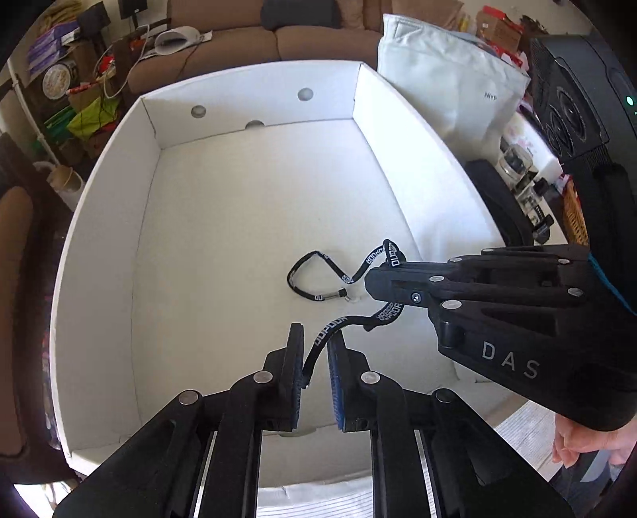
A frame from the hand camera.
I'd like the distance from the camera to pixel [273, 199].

26.0 centimeters.

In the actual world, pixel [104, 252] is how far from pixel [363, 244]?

25.1 centimeters.

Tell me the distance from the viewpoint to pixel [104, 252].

16.1 centimeters.

